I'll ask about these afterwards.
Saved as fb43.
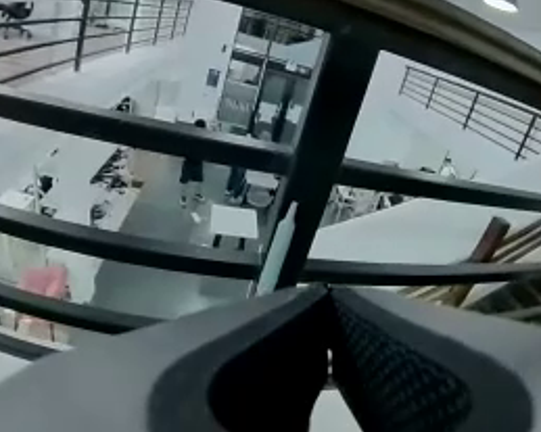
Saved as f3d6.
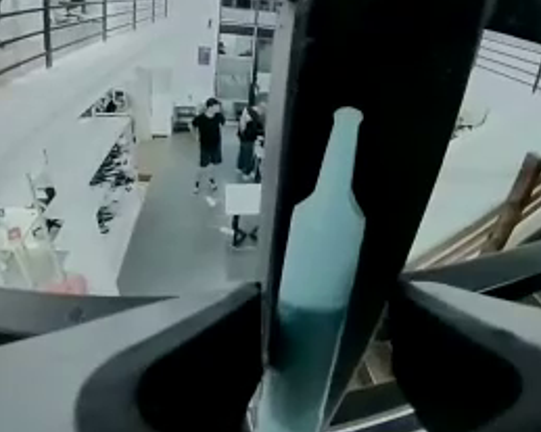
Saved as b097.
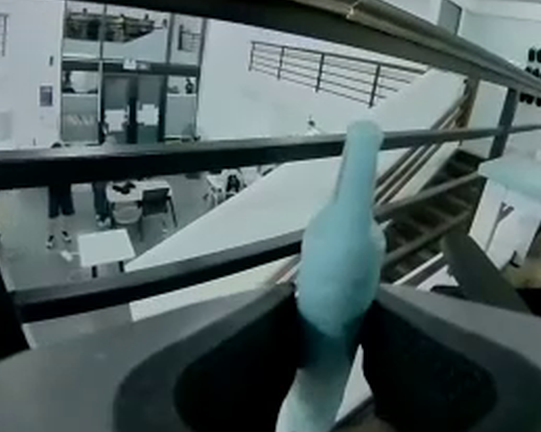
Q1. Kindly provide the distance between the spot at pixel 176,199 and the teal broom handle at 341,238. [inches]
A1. Estimated: 242.3 inches.

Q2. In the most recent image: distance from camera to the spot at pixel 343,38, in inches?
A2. 15.0 inches.

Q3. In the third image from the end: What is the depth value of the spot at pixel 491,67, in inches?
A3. It's about 11.8 inches away.

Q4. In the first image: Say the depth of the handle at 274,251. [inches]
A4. 16.4 inches or so.

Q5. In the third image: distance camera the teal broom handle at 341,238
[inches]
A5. Maybe 3.3 inches.

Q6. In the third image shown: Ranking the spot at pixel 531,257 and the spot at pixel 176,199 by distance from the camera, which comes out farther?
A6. The spot at pixel 176,199, it's more distant.

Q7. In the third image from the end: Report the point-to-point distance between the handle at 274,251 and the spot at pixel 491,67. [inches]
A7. They're about 14.4 inches apart.

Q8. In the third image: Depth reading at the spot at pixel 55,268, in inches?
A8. Maybe 167.9 inches.

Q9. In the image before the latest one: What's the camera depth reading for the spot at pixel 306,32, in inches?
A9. I'd estimate 2.6 inches.

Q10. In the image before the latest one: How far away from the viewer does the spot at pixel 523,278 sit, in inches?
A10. Maybe 7.5 inches.

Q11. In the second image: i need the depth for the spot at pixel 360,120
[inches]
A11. Depth: 3.0 inches.

